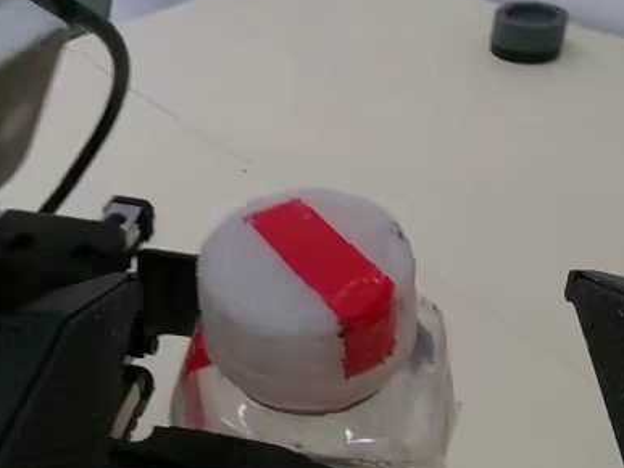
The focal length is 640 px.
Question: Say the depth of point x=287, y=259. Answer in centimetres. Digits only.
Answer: 10.3

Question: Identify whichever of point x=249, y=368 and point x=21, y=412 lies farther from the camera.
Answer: point x=249, y=368

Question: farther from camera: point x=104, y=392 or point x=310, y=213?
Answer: point x=310, y=213

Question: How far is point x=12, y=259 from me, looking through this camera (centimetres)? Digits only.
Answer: 13.5

